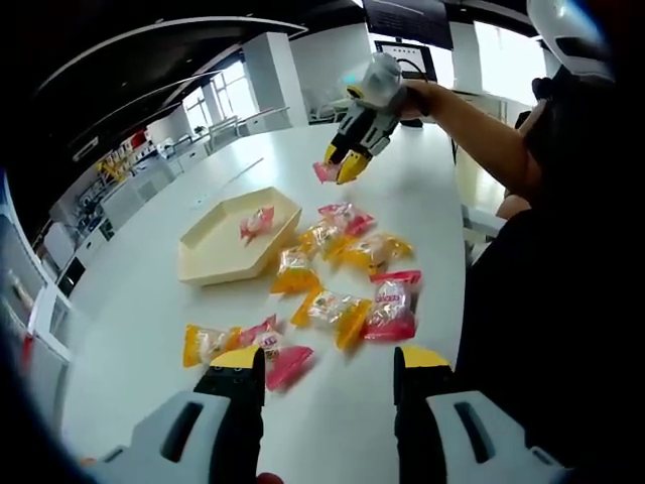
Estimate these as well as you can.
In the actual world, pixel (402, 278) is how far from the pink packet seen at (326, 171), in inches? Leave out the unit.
7.4
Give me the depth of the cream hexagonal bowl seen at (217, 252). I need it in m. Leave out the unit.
0.293
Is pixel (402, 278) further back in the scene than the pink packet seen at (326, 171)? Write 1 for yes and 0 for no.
0
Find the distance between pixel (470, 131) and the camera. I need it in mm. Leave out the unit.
233
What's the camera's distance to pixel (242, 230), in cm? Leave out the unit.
28.9
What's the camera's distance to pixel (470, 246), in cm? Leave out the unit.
35.0
